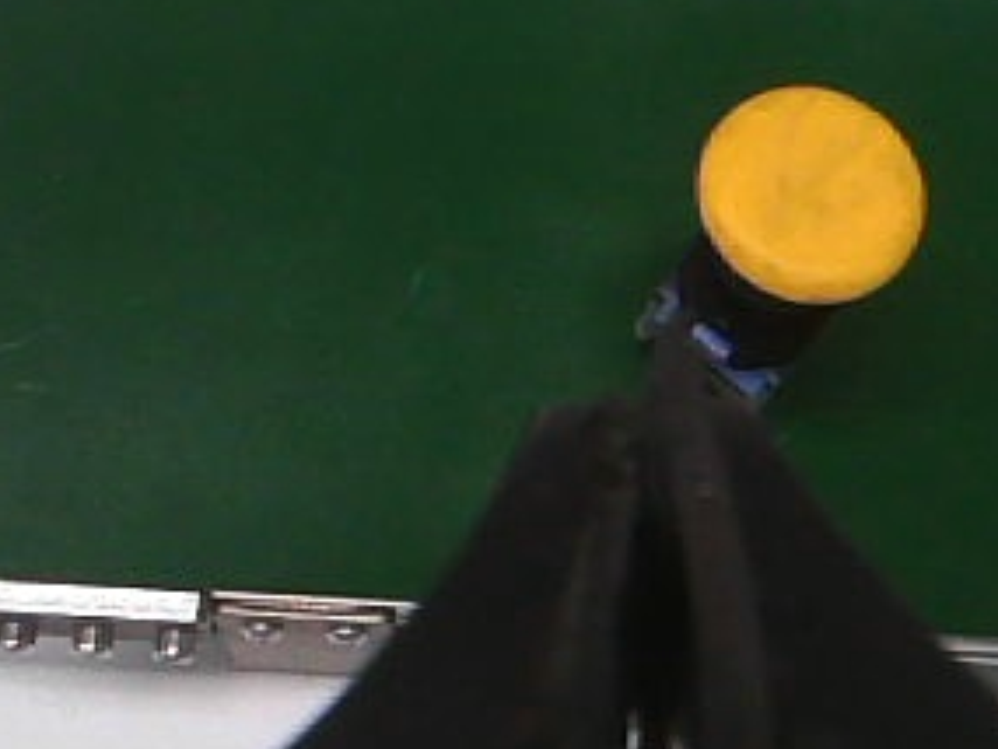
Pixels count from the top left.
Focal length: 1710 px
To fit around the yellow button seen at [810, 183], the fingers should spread 38 millimeters.
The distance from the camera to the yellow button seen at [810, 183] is 286 millimeters.
